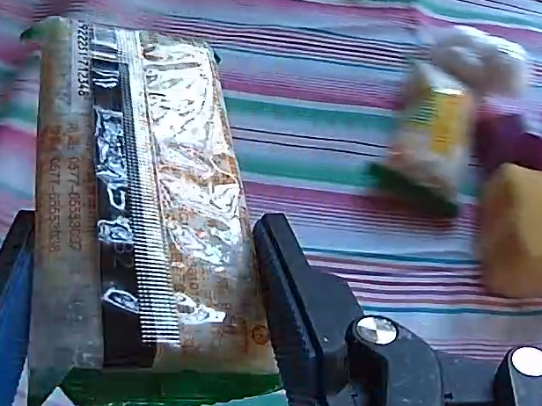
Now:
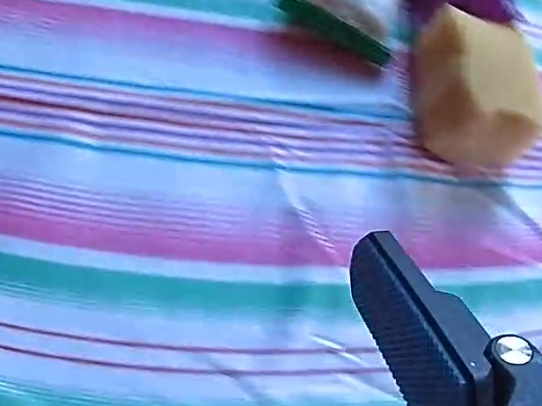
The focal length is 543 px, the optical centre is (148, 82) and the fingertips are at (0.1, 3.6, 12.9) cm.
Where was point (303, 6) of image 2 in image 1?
[386, 172]
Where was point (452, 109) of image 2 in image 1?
[508, 253]
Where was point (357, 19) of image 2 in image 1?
[431, 181]
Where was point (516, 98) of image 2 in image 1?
out of view
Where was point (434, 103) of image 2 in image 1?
[493, 248]
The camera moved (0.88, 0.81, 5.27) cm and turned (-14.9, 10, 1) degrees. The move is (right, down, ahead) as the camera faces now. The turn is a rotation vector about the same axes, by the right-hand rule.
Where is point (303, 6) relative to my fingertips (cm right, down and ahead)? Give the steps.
Same point in image 1: (386, 172)
Lens distortion: too large to triangulate
Estimated depth ≈ 24.1 cm
Right of the camera ≈ 7.1 cm
Down from the camera ≈ -3.5 cm
Offset = (right, down, depth) - fingertips = (7.1, -3.5, 24.1) - (0.1, 3.6, 12.9) = (7.0, -7.1, 11.2) cm
Would the fingertips close on that exact spot? no
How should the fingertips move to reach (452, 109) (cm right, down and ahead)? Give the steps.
Same point in image 1: (508, 253)
Lens distortion: too large to triangulate
Estimated depth ≈ 20.2 cm
Right of the camera ≈ 12.8 cm
Down from the camera ≈ 1.1 cm
Offset = (right, down, depth) - fingertips = (12.8, 1.1, 20.2) - (0.1, 3.6, 12.9) = (12.7, -2.5, 7.3) cm
Would the fingertips close on that exact spot? no
